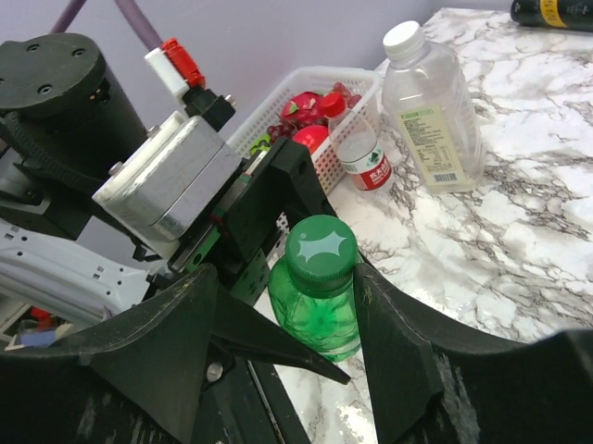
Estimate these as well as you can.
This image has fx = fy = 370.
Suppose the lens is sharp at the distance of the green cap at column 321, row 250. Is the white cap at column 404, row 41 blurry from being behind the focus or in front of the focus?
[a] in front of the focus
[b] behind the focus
b
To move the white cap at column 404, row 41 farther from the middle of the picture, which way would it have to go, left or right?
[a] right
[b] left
a
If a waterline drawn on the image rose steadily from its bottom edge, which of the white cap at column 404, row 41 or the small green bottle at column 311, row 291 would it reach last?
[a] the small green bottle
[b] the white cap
b
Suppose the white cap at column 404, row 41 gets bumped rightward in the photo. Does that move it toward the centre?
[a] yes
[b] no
b
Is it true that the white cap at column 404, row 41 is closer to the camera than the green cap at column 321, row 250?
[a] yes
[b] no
b
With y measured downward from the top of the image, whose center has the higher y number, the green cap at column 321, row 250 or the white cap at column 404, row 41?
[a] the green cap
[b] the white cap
a
